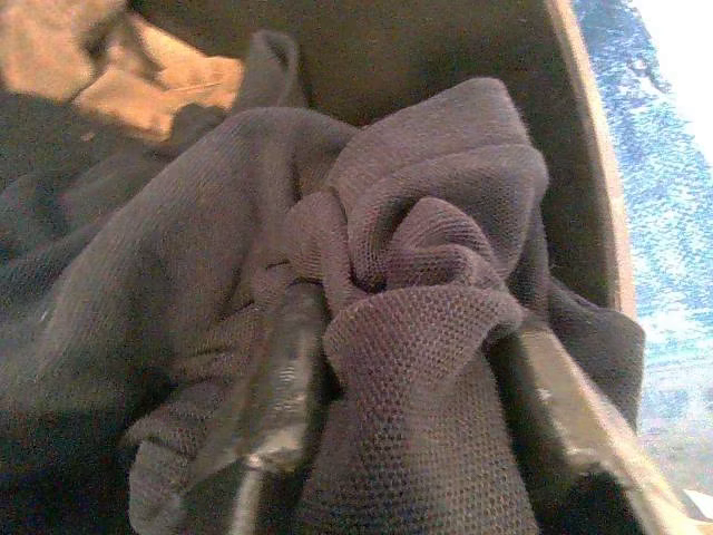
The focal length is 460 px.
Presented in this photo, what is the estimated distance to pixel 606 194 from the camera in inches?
4.46

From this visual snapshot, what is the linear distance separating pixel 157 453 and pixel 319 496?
4.4 cm

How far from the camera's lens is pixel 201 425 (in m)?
0.087

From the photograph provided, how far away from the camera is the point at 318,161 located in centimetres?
11.3

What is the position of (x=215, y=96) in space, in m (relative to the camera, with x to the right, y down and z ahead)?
(-0.068, -0.081, 0.211)

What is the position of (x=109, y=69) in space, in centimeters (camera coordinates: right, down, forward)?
(-11.1, -8.8, 19.8)

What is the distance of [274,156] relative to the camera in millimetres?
111

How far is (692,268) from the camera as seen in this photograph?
253 mm

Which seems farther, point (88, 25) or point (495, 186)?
point (88, 25)

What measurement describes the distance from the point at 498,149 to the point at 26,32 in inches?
8.09

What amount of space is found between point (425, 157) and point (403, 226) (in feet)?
0.061

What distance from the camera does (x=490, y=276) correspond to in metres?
0.075

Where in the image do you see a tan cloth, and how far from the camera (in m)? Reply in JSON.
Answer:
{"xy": [134, 78], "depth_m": 0.202}

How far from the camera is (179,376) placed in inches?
4.19

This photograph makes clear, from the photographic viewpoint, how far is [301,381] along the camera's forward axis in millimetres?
63

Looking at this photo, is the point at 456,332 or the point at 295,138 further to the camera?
the point at 295,138

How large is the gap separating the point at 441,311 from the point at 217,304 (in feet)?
0.214

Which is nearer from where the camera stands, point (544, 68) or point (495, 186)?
point (495, 186)

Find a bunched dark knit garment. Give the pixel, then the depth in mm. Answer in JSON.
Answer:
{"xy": [423, 223], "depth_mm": 81}
